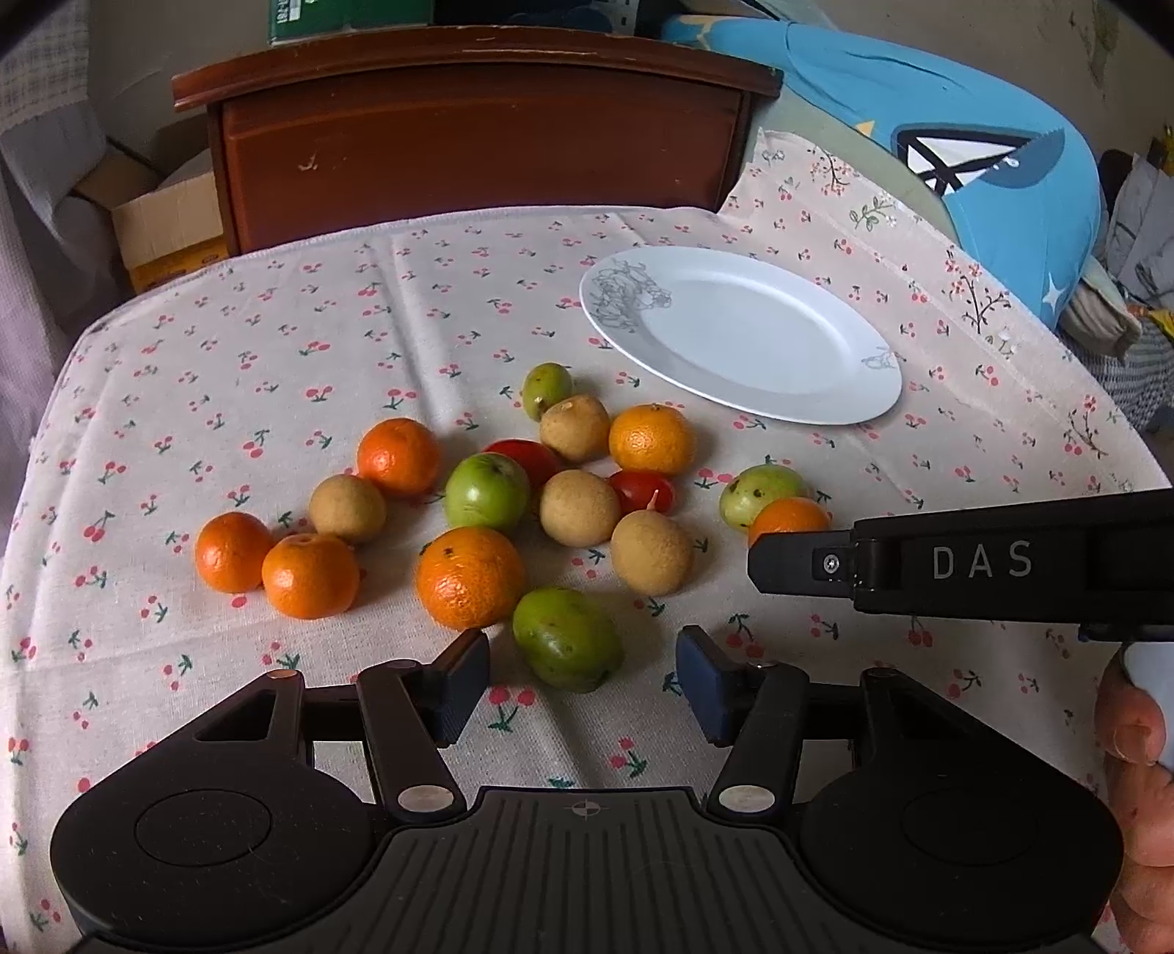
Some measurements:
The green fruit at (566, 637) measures 2.7 centimeters across.
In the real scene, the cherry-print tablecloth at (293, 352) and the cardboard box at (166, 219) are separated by 31.2 centimeters, point to point.
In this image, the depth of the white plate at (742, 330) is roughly 31.5 centimeters.
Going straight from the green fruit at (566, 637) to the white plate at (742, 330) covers 24.2 centimeters.
